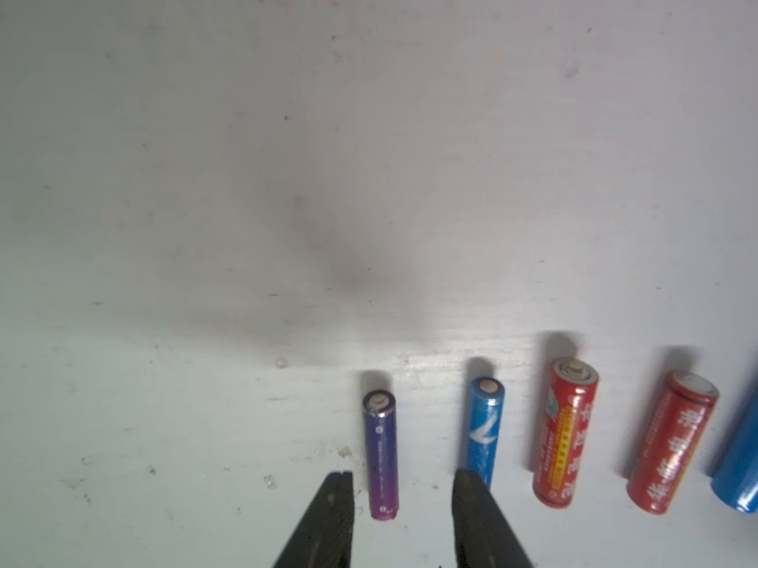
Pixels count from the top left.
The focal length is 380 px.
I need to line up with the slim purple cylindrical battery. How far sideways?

0.3 inches left

